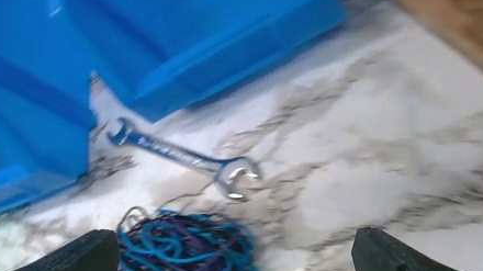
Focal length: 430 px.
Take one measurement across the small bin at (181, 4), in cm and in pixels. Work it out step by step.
True span ≈ 17.2 cm
Opposite edges: (54, 18), (344, 18)
Span in the image = 344 - 54 = 290 px
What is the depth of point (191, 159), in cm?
31.4
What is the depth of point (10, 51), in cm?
31.0
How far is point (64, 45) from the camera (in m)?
0.371
